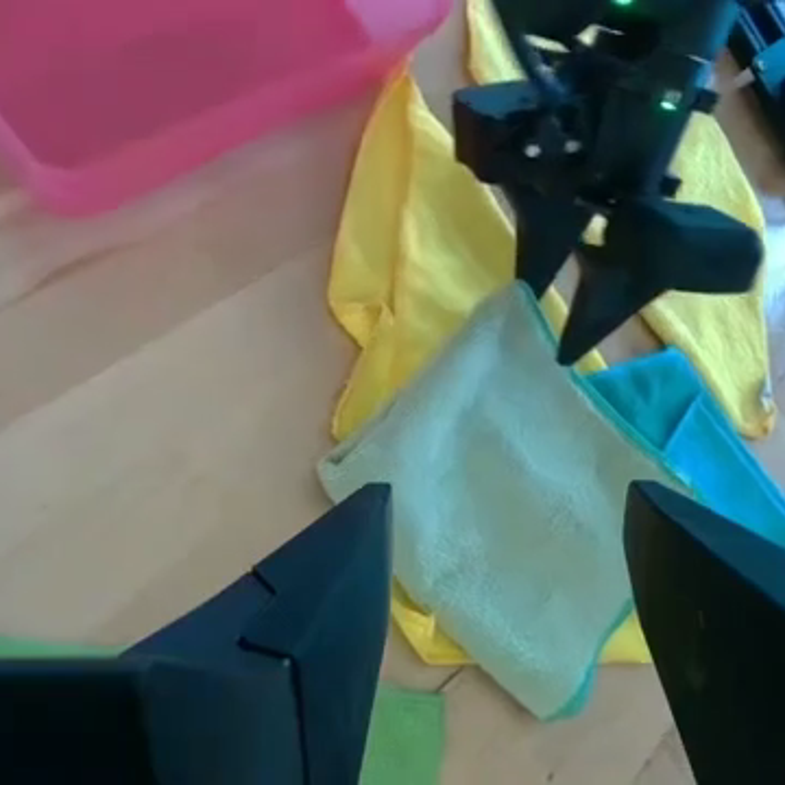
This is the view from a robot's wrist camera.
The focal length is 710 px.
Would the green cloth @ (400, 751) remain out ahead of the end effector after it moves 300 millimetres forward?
no
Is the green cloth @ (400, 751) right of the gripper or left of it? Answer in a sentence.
With the gripper as reference, the green cloth @ (400, 751) sits to the left.
